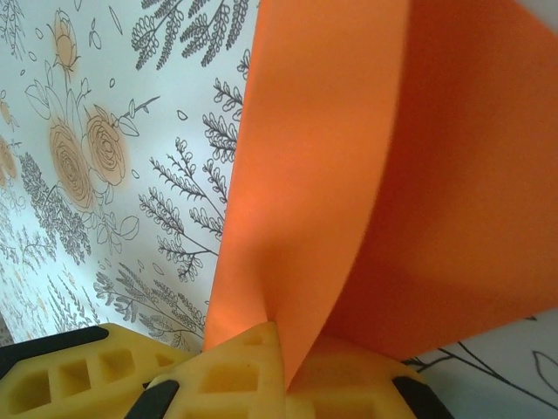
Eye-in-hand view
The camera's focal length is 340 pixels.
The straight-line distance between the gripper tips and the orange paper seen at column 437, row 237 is 0.05 m.
